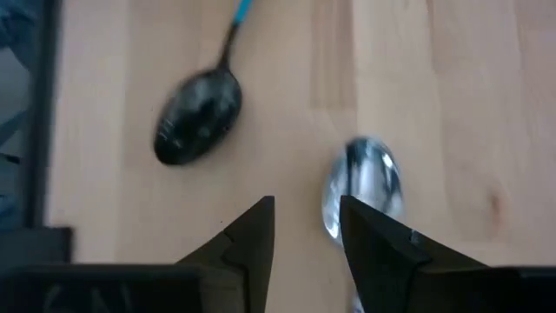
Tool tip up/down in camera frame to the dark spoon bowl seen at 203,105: Up
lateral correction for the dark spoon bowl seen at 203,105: Left 5 cm
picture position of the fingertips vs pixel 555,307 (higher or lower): Higher
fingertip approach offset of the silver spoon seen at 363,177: 3 cm
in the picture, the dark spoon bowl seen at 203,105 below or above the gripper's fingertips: Above
